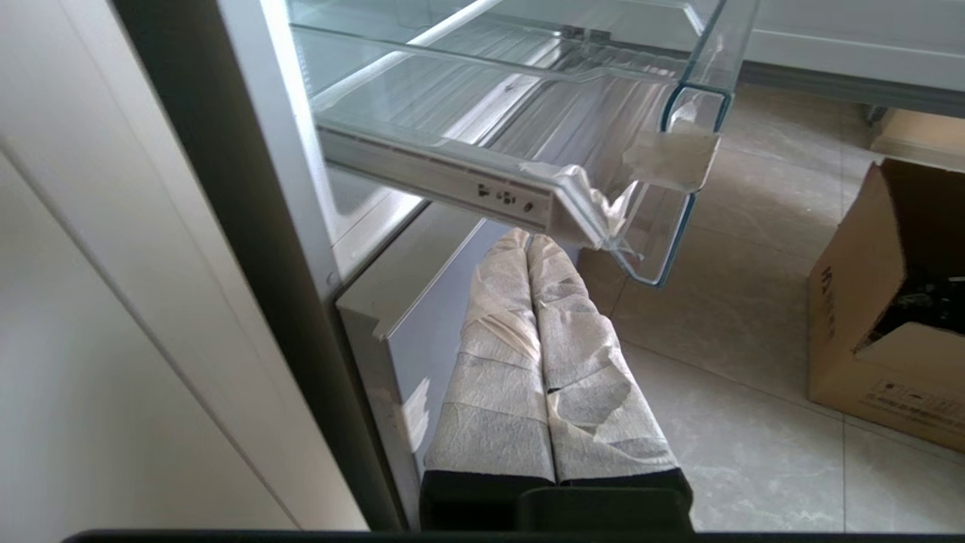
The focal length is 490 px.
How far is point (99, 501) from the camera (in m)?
0.27
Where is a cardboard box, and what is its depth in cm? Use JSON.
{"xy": [889, 379], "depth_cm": 101.7}
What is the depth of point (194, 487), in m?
0.33
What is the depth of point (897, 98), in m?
0.58
